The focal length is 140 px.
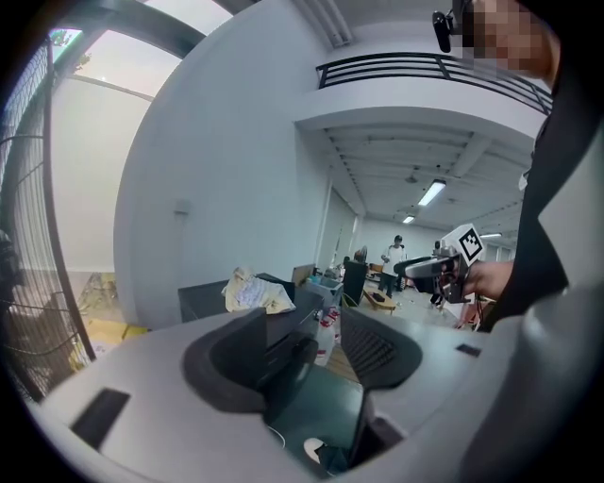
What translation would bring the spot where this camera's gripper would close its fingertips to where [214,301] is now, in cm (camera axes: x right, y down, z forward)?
(-39.0, 21.4, 42.5)

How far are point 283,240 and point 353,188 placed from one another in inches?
108.11

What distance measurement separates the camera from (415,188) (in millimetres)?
2471

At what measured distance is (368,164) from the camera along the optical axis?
225.5cm

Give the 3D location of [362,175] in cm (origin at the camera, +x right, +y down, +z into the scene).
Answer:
(130.7, -139.5, 278.1)

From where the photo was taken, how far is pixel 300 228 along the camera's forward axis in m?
1.806

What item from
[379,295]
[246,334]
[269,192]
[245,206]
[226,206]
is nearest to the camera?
[246,334]

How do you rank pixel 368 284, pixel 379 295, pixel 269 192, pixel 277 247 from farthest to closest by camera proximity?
pixel 368 284 > pixel 379 295 > pixel 277 247 > pixel 269 192

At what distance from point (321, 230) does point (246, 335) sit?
2.263 m

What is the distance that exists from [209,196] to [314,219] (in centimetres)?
150.7

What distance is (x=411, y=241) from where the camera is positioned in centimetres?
452.6

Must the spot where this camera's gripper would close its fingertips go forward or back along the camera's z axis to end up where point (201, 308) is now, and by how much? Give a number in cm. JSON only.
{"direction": "forward", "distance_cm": 34.8}

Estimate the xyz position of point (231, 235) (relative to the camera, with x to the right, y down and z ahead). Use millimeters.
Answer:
(-528, -37, 998)

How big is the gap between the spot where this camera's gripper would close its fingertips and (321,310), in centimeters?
70.5

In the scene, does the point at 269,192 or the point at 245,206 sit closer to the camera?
the point at 245,206

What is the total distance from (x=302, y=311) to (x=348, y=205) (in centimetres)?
411.0

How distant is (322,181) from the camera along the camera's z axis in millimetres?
2086

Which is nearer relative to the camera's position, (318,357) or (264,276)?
(264,276)

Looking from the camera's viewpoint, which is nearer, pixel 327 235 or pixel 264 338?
pixel 264 338

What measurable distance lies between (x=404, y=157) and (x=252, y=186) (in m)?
2.157

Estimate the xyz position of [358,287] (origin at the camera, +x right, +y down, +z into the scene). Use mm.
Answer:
(1137, 960, 2709)

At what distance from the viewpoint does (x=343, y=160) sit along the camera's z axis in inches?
93.70

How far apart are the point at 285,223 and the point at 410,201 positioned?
12.025 ft

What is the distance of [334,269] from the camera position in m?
3.921

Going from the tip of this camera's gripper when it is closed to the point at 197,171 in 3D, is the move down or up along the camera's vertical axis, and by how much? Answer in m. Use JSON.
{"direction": "up", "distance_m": 0.473}

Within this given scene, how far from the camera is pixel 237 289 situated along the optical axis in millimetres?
610

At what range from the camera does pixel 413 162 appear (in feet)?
5.547
